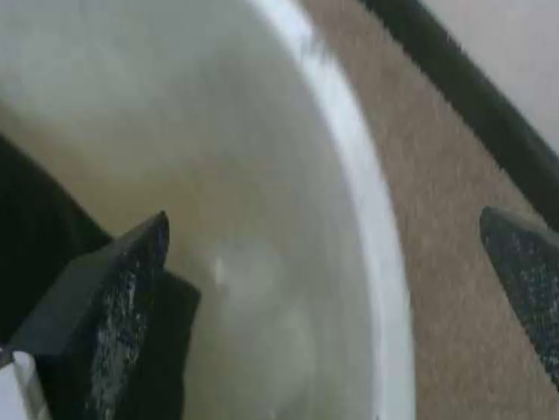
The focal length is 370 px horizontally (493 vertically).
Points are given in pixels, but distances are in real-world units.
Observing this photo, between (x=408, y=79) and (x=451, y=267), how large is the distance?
6.53 inches

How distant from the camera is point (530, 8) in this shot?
0.296m

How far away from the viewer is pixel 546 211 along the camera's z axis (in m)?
0.350

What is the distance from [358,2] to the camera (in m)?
0.443

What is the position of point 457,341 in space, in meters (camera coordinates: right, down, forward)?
(0.165, 0.091, 0.333)

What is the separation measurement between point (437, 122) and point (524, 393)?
21.3cm

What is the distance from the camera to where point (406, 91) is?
41.0cm

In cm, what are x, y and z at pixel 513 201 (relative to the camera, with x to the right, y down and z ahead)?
(23.5, -0.6, 36.0)

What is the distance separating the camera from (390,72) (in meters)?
0.418

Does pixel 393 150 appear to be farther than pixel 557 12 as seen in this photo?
Yes

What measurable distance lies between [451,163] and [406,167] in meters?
0.046

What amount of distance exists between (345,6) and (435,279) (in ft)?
0.862

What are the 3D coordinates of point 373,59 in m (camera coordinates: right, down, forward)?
(0.109, -0.131, 0.425)

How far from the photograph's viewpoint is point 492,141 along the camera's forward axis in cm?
37.1

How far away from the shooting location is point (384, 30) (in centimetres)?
43.0

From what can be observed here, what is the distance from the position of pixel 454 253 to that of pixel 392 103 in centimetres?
13.9

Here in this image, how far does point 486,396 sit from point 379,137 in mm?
214

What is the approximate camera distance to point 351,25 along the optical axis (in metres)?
0.438

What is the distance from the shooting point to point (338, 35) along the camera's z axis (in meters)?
0.437
